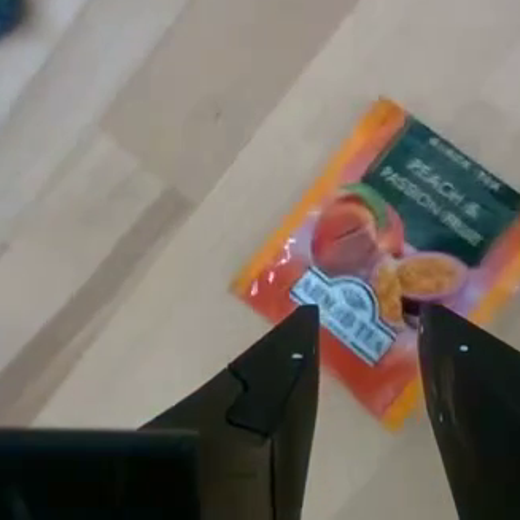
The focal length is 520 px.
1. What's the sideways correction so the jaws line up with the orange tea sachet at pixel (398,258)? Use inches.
0.6 in right, more or less.
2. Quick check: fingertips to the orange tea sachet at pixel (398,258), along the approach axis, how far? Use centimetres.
3.7 cm more.
